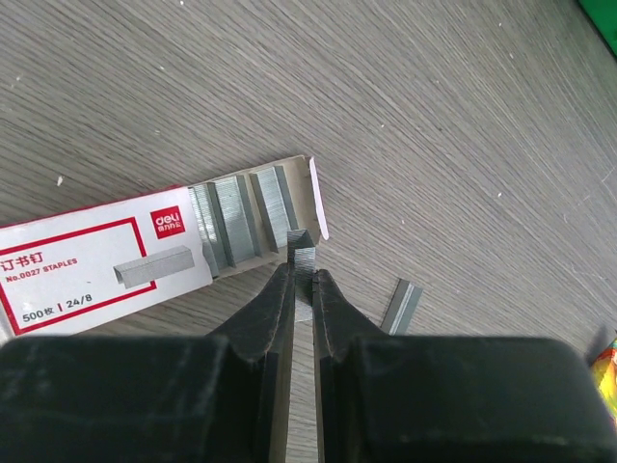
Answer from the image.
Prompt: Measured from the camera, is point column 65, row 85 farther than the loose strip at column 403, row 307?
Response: no

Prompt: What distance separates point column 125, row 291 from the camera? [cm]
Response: 12.8 centimeters

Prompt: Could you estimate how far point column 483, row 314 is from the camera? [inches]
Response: 10.2 inches

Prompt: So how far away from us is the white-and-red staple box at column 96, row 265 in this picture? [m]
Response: 0.123 meters

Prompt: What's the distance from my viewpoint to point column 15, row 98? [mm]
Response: 117 millimeters

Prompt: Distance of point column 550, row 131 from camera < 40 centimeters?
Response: yes

